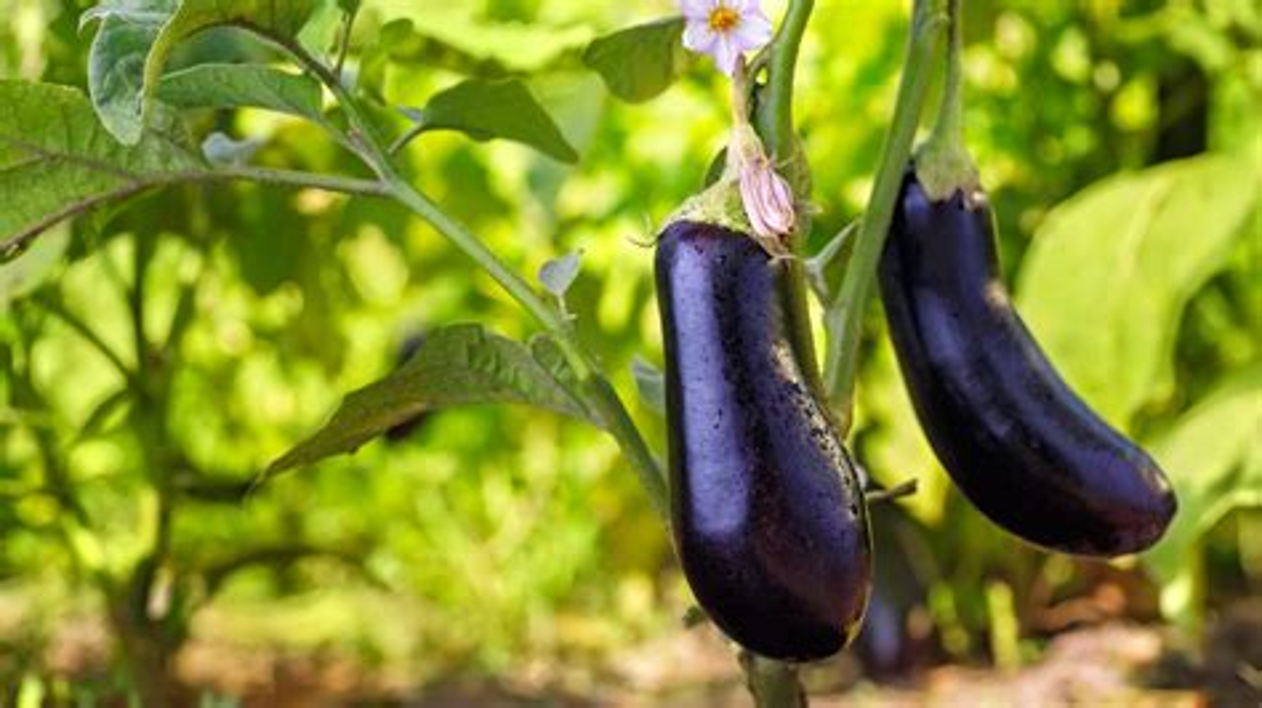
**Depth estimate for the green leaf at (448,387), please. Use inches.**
Approximately 52.7 inches

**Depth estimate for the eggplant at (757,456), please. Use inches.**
Approximately 45.2 inches

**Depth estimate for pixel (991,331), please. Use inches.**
Approximately 52.3 inches

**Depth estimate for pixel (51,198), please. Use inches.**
Approximately 51.2 inches

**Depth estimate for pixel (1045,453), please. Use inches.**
Approximately 51.2 inches

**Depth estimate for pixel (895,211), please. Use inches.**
Approximately 53.7 inches

